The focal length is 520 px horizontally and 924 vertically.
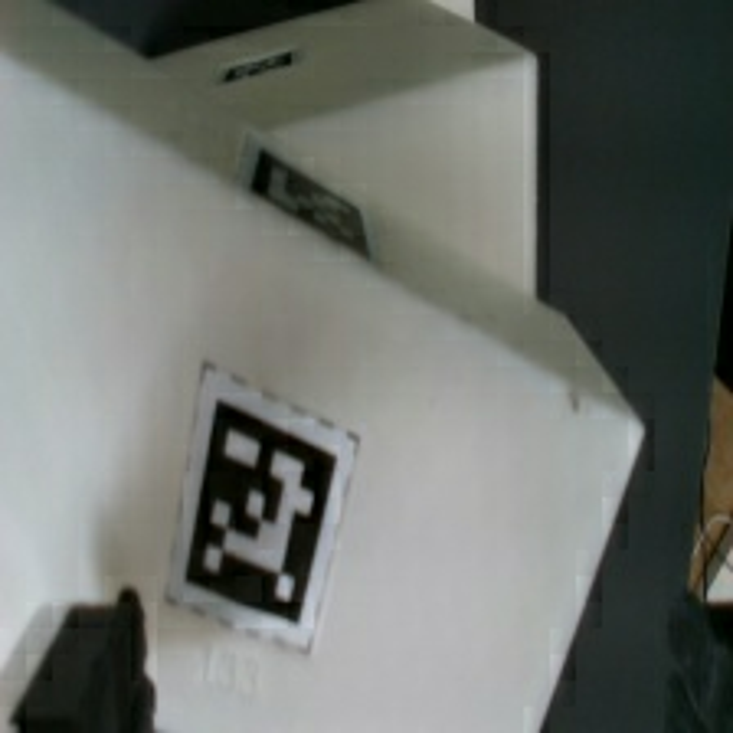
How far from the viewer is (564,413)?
0.087m

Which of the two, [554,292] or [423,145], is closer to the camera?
[423,145]

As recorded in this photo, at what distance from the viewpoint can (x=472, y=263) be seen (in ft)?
0.358

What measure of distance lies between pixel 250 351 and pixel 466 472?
1.48 inches

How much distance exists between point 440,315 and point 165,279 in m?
0.041

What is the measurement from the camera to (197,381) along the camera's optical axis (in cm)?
7.7

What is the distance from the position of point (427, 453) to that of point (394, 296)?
0.67 inches

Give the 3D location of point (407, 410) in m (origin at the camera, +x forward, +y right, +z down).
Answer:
(0.083, 0.006, 0.005)

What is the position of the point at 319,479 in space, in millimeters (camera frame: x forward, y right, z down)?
(84, -9, 11)

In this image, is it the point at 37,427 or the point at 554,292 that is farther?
the point at 554,292

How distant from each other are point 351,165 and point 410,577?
46 mm

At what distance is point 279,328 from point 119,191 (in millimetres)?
24

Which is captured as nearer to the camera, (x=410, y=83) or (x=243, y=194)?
(x=243, y=194)

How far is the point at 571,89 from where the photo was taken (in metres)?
0.245

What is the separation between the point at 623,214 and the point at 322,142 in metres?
0.215

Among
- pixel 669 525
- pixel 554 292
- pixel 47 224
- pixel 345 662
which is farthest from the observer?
pixel 669 525

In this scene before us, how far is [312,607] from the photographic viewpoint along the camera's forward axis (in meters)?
0.089

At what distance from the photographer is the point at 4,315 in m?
0.071

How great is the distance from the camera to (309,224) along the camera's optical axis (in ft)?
0.252

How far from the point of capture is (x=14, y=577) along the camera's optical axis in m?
0.080

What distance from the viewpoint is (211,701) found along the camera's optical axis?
0.091 metres

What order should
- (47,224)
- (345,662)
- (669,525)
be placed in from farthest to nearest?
(669,525) → (345,662) → (47,224)

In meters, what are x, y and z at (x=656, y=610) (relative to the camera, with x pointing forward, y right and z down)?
(0.334, 0.183, 0.090)
